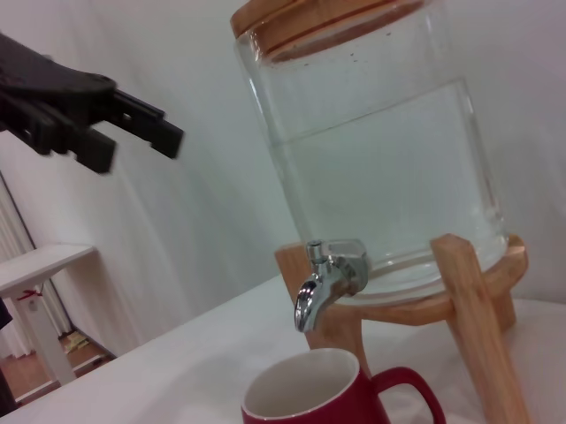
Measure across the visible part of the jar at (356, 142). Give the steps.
True span: about 14.6 cm
Edge pixels: (275, 166), (472, 109)
Span in pixels = sqrt((472 - 275)^2 + (166 - 109)^2) = 205 px
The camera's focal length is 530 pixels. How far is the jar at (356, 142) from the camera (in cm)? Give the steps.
Depth = focal length * true span / span in pixels = 530 * 14.6 / 205 = 37.7 cm
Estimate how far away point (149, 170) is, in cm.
124.6
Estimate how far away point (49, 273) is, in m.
1.98
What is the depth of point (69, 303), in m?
2.83
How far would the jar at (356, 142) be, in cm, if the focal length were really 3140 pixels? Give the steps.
Depth = focal length * true span / span in pixels = 3140 * 14.6 / 205 = 223.6 cm
